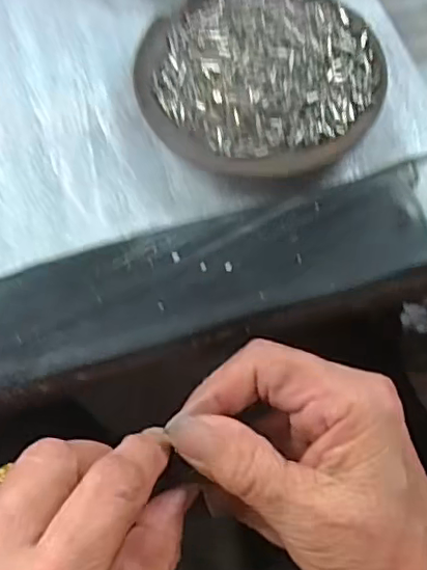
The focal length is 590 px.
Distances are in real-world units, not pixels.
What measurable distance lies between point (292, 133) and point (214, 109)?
0.122ft

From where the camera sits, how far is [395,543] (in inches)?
7.45

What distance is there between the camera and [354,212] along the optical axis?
260 millimetres

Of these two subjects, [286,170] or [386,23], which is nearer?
[286,170]

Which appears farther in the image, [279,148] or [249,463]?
[279,148]

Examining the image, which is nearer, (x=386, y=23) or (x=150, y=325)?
(x=150, y=325)

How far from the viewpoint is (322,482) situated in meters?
0.20

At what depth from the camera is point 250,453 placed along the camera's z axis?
0.643 feet

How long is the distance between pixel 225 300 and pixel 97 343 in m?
0.06

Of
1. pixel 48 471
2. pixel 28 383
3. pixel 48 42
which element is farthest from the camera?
pixel 48 42

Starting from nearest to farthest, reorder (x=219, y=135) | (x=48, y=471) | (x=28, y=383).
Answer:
(x=48, y=471)
(x=28, y=383)
(x=219, y=135)

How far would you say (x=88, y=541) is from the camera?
6.38 inches

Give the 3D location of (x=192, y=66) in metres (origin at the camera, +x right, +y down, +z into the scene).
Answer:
(-0.010, -0.101, 0.277)

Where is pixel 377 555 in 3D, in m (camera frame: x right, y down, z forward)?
(0.053, 0.087, 0.189)

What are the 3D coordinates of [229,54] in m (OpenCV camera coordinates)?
(0.007, -0.105, 0.271)

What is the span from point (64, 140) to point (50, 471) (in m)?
0.16

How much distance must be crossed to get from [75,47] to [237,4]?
0.277 ft

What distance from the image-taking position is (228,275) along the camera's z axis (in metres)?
0.25

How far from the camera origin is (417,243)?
0.836 ft

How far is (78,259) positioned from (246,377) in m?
0.09

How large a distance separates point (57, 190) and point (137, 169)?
0.04 m

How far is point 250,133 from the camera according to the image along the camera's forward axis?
26.8 cm

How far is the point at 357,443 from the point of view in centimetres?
19.6
